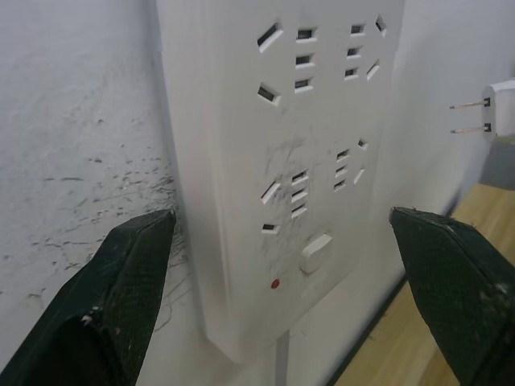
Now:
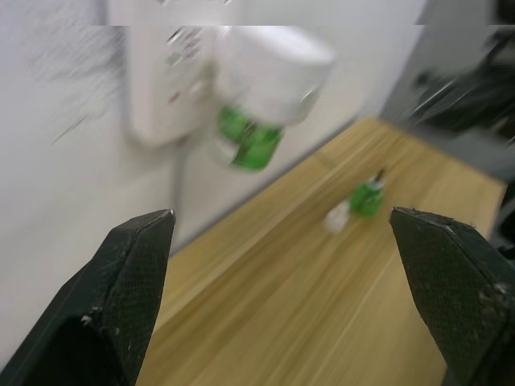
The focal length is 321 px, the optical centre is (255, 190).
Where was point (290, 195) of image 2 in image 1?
hidden
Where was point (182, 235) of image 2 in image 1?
out of view
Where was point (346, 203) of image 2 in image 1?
out of view
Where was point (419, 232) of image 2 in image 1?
on the gripper
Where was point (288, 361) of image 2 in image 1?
out of view
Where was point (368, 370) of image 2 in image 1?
out of view
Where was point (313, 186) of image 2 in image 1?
hidden
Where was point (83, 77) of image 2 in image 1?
hidden
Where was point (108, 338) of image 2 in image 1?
on the gripper
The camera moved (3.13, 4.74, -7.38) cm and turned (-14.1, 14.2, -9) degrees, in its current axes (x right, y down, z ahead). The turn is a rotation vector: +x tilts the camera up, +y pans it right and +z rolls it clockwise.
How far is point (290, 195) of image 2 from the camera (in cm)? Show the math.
In image 1: hidden, so can't triangulate
Depth by eye ≈ 45.8 cm
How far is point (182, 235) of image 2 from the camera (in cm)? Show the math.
In image 1: out of view, so can't triangulate
Depth by eye ≈ 34.8 cm
